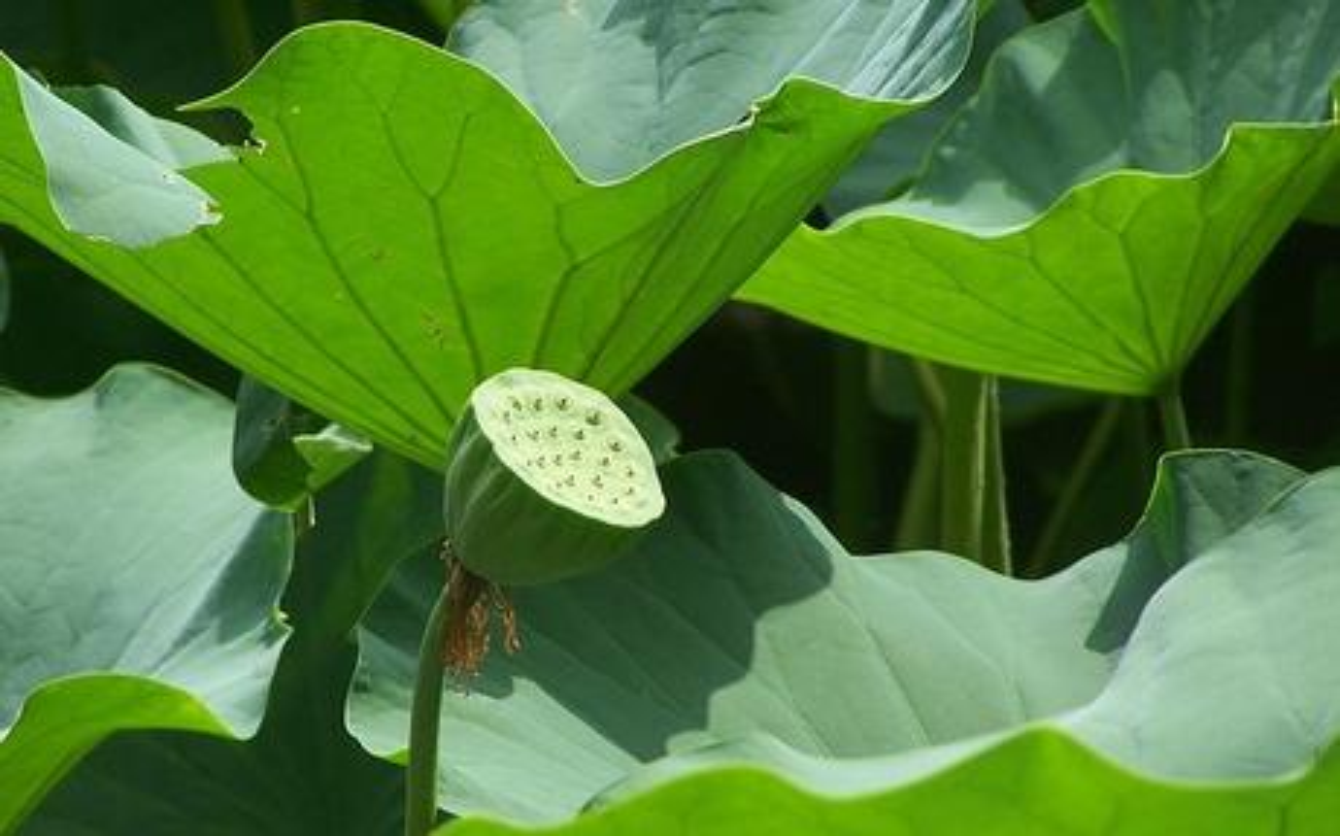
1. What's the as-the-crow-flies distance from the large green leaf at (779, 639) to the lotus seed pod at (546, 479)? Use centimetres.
It comes to 37 cm.
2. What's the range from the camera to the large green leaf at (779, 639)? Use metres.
That's 2.49 m.
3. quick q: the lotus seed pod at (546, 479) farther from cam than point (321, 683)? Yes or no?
No
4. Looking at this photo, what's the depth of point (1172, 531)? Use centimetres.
Somewhere near 246 cm.
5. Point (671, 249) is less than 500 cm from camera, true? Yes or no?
Yes
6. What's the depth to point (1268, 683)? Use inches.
About 85 in.
